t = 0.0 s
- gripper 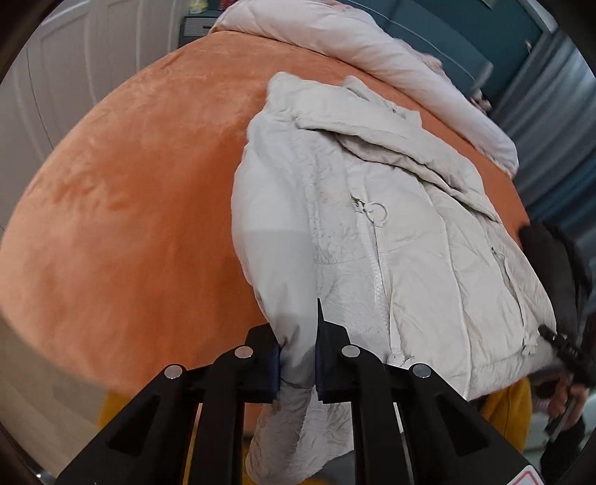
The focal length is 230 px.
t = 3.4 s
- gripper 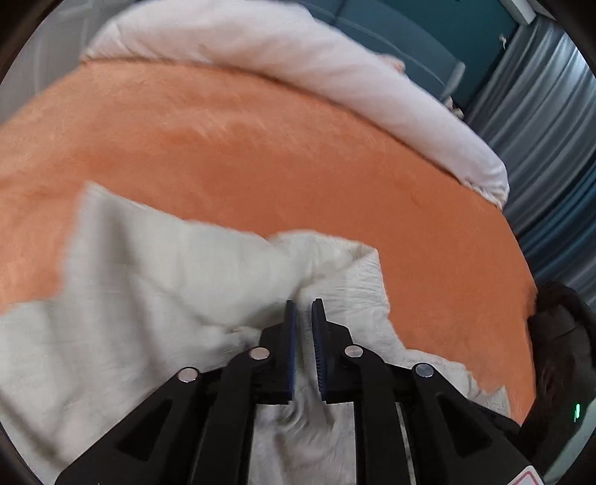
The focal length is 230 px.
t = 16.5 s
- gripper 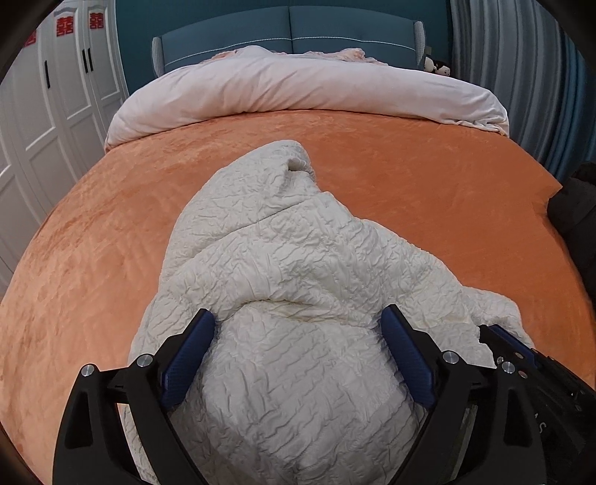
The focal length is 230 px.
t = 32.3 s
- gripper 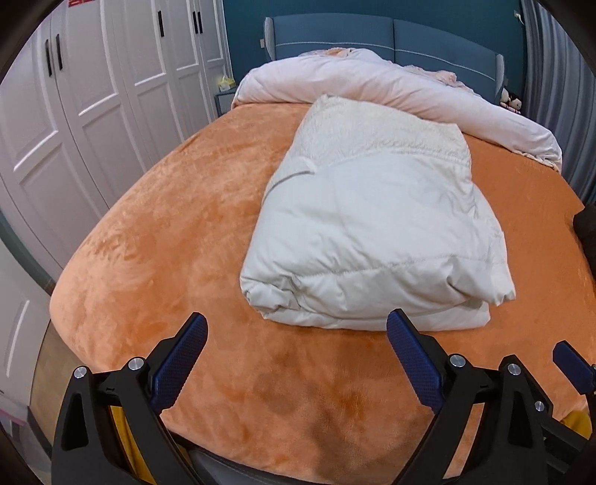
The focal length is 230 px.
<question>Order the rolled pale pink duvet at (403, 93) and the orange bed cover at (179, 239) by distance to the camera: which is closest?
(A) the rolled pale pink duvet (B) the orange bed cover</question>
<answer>(B) the orange bed cover</answer>
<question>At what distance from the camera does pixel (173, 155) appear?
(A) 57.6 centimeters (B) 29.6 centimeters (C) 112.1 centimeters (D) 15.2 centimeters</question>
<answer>(A) 57.6 centimeters</answer>
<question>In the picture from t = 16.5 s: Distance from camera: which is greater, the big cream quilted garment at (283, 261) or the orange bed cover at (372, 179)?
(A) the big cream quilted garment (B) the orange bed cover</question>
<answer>(B) the orange bed cover</answer>
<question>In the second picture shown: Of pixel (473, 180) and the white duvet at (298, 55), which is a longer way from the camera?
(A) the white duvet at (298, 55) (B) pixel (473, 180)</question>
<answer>(B) pixel (473, 180)</answer>
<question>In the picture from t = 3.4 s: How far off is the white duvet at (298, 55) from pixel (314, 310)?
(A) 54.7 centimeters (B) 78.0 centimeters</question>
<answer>(A) 54.7 centimeters</answer>
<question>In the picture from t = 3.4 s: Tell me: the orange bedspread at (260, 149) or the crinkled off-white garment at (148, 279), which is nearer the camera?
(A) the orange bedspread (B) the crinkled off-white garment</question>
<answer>(B) the crinkled off-white garment</answer>
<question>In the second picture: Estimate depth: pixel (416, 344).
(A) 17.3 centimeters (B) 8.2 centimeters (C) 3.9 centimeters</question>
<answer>(A) 17.3 centimeters</answer>
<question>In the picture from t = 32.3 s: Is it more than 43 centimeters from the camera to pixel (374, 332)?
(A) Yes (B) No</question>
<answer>(B) No</answer>
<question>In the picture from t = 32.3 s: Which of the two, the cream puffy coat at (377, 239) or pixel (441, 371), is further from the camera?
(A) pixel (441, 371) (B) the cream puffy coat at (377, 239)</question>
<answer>(B) the cream puffy coat at (377, 239)</answer>
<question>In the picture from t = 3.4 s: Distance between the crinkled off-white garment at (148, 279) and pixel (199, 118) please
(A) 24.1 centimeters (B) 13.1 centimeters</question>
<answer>(A) 24.1 centimeters</answer>
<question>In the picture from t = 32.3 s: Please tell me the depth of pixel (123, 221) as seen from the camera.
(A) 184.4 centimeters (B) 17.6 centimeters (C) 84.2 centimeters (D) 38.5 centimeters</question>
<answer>(D) 38.5 centimeters</answer>
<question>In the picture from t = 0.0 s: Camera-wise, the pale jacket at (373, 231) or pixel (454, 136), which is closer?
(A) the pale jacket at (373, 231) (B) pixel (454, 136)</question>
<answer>(A) the pale jacket at (373, 231)</answer>
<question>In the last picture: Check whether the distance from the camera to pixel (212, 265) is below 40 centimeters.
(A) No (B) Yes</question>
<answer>(B) Yes</answer>
